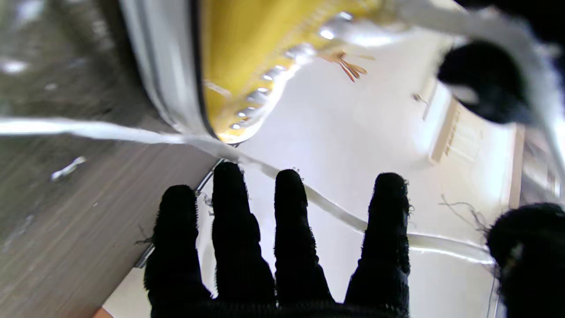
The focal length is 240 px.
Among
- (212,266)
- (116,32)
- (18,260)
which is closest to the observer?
(116,32)

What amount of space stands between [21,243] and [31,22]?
11.3cm

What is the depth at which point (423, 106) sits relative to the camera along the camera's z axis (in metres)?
0.513

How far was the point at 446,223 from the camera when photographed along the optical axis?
458 mm

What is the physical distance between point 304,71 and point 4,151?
0.484m

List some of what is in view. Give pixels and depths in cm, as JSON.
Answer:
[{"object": "shoelace", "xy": [326, 204], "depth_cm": 44.2}]

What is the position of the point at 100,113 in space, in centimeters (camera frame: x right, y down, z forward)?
(-8.2, -2.3, 10.9)

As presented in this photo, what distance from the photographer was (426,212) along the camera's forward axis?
457mm

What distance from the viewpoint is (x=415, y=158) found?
0.480m

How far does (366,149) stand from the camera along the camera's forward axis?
474 millimetres

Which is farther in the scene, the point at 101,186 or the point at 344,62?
the point at 344,62

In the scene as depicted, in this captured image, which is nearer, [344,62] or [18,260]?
[18,260]

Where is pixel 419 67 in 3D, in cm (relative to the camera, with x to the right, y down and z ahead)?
(31.2, -21.4, 53.8)

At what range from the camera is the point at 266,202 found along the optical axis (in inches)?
17.33

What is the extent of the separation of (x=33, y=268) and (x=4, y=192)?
0.280 feet

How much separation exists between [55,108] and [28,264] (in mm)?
109

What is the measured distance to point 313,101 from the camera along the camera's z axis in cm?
48.8

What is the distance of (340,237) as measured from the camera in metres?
0.431
